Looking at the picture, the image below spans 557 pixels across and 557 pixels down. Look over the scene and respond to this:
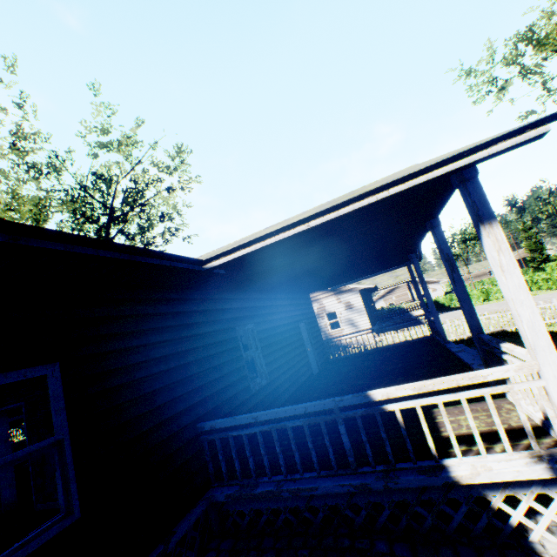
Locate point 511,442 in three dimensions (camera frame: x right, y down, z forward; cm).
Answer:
(303, 214, 362)

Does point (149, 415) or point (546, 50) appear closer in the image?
point (149, 415)

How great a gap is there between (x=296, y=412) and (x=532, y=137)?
14.2 feet

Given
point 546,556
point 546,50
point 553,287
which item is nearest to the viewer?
point 546,556

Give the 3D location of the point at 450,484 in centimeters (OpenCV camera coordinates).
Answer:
(199, 238, 322)

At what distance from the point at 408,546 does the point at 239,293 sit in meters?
5.74

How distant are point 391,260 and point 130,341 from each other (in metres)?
9.33

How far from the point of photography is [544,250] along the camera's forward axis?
61.0m

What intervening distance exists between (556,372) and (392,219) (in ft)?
9.71

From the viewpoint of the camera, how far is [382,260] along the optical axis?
988cm

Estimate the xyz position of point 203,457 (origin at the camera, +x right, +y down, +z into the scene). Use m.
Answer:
(-1.24, 2.95, 4.60)

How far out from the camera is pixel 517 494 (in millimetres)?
3164

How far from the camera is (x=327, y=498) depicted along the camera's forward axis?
390cm

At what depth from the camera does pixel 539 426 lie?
378 cm

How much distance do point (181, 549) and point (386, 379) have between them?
617 centimetres

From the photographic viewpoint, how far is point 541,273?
1304 inches

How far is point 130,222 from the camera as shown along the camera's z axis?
25.5 metres

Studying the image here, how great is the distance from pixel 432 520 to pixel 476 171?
4315 mm

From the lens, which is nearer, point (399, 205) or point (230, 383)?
point (399, 205)

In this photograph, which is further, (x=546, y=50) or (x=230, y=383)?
(x=546, y=50)

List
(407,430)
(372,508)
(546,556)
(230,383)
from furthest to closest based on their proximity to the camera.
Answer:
(230,383)
(407,430)
(372,508)
(546,556)

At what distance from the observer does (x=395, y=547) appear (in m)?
3.33

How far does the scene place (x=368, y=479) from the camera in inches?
141
